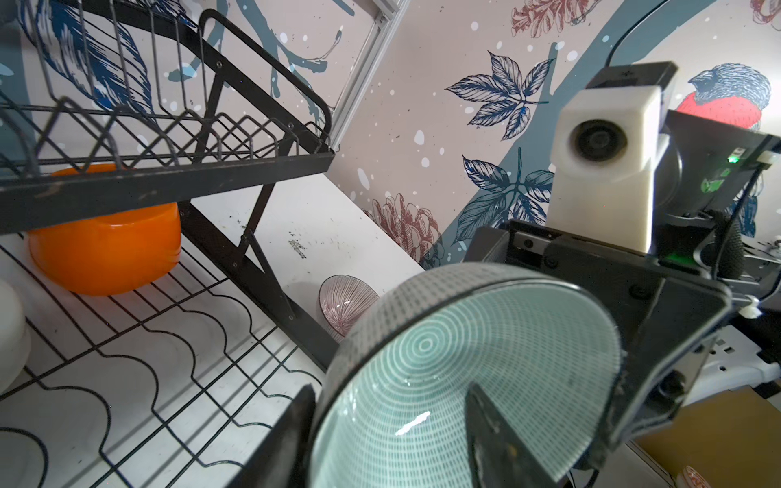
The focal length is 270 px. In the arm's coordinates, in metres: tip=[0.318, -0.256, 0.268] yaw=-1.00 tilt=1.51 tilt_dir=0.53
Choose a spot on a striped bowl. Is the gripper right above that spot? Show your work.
Striped bowl: at (346, 306)
Spot straight below the gripper: (387, 396)
Error right in the image ≈ 0.062 m (measured parallel to the ground, though from here the point appears left of the landing spot)
Error up in the image ≈ 0.280 m
Image right, in the arm's axes = (cos(yaw), sin(yaw)) = (cos(-1.00), sin(-1.00)) = (0.540, -0.841)
Image up, in the arm's axes = (-sin(yaw), cos(yaw)) = (0.841, 0.540)
Move = error right · image right + error up · image up = 0.062 · (0.540, -0.841) + 0.280 · (0.841, 0.540) = (0.269, 0.099) m
Target = tip + move = (0.318, -0.256) + (0.269, 0.099) = (0.587, -0.157) m
Distance to move = √(0.269² + 0.099²) = 0.287 m
Lined up (within 0.02 m)? 0.287 ≥ 0.02, so no
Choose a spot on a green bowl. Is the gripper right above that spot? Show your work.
Green bowl: at (444, 350)
Spot straight below the gripper: (387, 396)
Error right in the image ≈ 0.022 m
Error up in the image ≈ 0.019 m
Image right, in the arm's axes = (cos(yaw), sin(yaw)) = (cos(-1.00), sin(-1.00)) = (0.540, -0.841)
Image up, in the arm's axes = (-sin(yaw), cos(yaw)) = (0.841, 0.540)
Move = error right · image right + error up · image up = 0.022 · (0.540, -0.841) + 0.019 · (0.841, 0.540) = (0.028, -0.008) m
Target = tip + move = (0.318, -0.256) + (0.028, -0.008) = (0.346, -0.264) m
Distance to move = √(0.028² + (-0.008)²) = 0.029 m
Lined up (within 0.02 m)? 0.029 ≥ 0.02, so no
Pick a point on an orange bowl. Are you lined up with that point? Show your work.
Orange bowl: at (106, 249)
Spot straight below the gripper: (387, 396)
Error right in the image ≈ -0.195 m
Error up in the image ≈ 0.156 m
Image right, in the arm's axes = (cos(yaw), sin(yaw)) = (cos(-1.00), sin(-1.00)) = (0.540, -0.841)
Image up, in the arm's axes = (-sin(yaw), cos(yaw)) = (0.841, 0.540)
Move = error right · image right + error up · image up = -0.195 · (0.540, -0.841) + 0.156 · (0.841, 0.540) = (0.026, 0.248) m
Target = tip + move = (0.318, -0.256) + (0.026, 0.248) = (0.344, -0.008) m
Distance to move = √(0.026² + 0.248²) = 0.249 m
Lined up (within 0.02 m)? 0.249 ≥ 0.02, so no
